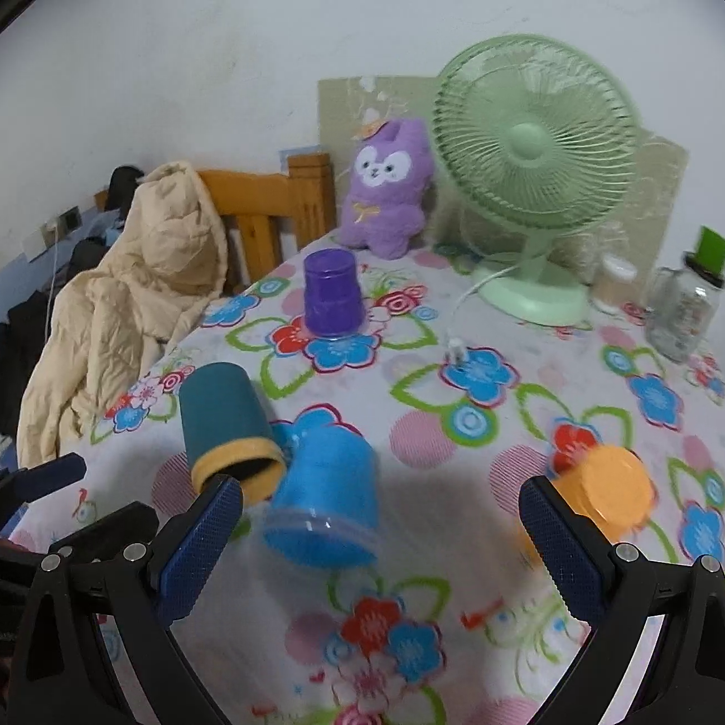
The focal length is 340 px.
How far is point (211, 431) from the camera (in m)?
0.201
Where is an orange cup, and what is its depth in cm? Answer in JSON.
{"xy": [606, 491], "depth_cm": 14.5}
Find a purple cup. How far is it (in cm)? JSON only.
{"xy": [331, 301], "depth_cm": 32.5}
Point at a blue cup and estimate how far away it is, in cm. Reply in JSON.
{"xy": [327, 497], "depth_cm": 16.4}
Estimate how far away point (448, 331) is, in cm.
36.5
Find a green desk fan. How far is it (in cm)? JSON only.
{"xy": [533, 168], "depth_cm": 23.9}
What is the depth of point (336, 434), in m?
0.211
